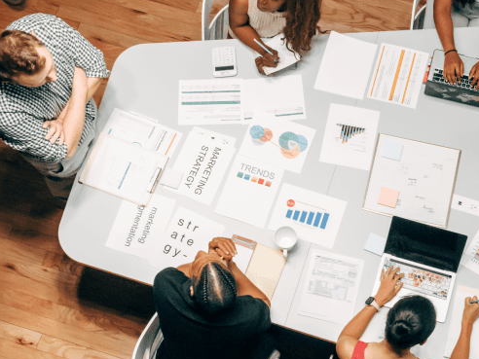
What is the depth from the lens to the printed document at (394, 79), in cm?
222.3
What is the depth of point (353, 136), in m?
2.15
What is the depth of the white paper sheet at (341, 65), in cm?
224.6
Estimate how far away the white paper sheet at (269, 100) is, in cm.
221.1
